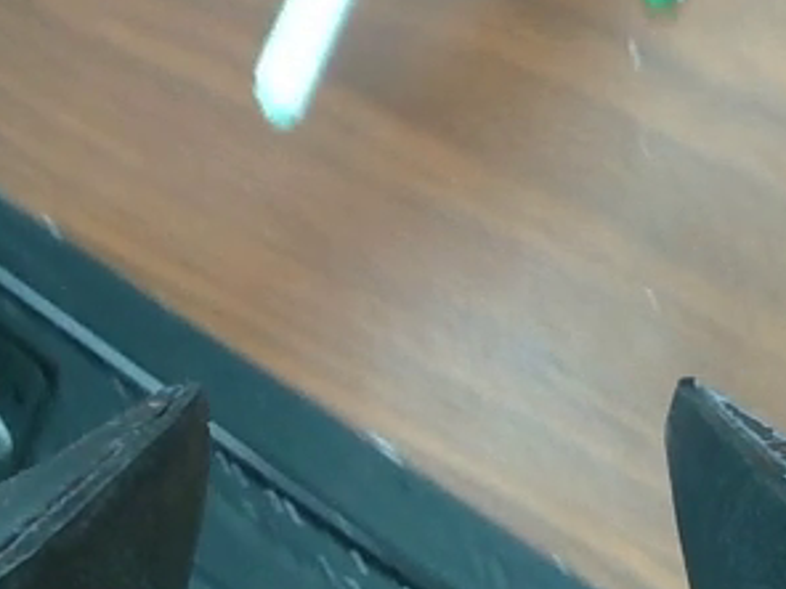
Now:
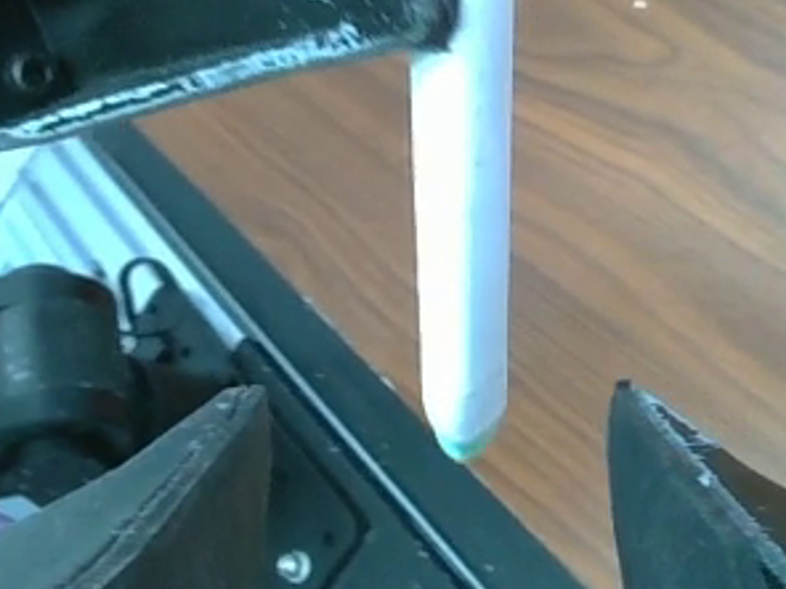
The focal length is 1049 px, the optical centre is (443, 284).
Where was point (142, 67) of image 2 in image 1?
moved
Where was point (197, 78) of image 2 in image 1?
moved
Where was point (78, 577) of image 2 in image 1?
on the gripper
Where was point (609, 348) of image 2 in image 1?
[264, 143]
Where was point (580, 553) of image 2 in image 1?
[273, 348]
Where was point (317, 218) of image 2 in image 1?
out of view
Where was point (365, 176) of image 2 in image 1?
out of view
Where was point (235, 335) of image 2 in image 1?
out of view
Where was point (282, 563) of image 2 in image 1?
out of view
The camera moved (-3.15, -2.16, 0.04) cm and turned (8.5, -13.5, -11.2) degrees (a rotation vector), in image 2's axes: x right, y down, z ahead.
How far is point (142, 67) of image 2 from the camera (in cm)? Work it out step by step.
Same point in image 1: it moved, so can't triangulate
Estimated depth ≈ 14.4 cm
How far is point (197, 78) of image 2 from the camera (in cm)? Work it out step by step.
Same point in image 1: it moved, so can't triangulate
Estimated depth ≈ 13.5 cm
